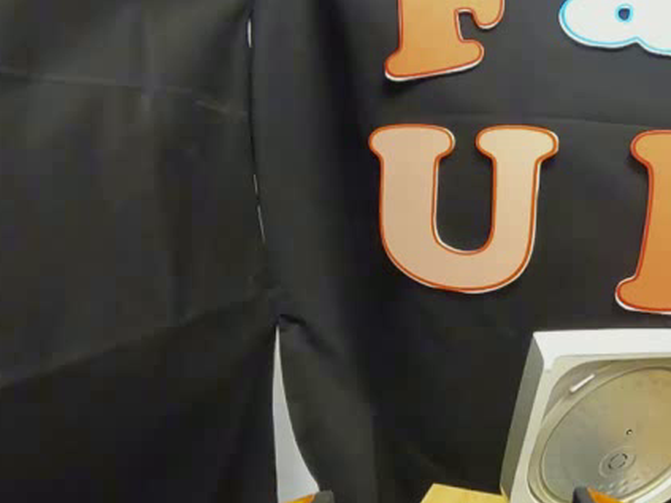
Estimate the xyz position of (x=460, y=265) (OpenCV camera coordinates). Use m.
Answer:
(0.210, 0.026, 0.836)

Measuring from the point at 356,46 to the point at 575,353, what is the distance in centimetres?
79.4

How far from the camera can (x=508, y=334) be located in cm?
79.0

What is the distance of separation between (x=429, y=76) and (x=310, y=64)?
0.269 meters

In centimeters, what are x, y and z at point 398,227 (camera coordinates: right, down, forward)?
(11.2, -4.9, 90.0)

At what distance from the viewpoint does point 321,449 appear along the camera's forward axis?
1.031 m

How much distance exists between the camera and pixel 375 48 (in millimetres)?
895

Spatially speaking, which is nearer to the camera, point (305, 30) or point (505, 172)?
point (505, 172)

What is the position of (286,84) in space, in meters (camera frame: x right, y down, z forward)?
(-0.113, -0.386, 0.993)

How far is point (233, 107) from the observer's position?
0.980 meters

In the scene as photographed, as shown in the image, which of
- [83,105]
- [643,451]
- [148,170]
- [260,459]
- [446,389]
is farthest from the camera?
[260,459]

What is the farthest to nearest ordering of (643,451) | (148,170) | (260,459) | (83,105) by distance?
(260,459)
(148,170)
(83,105)
(643,451)

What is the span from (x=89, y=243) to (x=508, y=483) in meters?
0.614

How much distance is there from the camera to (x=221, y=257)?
91.9 centimetres

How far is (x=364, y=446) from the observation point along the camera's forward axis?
3.369ft

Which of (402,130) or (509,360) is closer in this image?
(509,360)

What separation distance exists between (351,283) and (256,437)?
40.3 cm

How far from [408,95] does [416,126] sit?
67 millimetres

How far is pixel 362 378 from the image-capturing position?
3.333 ft

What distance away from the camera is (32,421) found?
0.521m

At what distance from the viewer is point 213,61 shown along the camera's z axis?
36.18 inches

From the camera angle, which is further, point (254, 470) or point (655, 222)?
point (254, 470)

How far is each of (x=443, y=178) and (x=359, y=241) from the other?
22.5 cm
